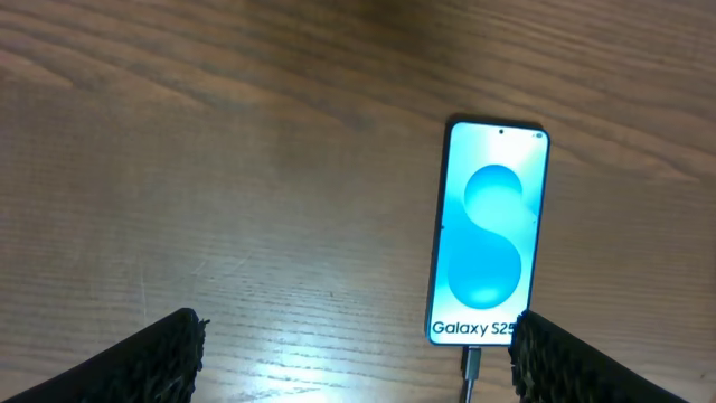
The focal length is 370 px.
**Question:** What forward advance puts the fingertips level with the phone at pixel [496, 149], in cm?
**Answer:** Roughly 16.9 centimetres ahead of the tips.

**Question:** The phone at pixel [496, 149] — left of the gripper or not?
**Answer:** no

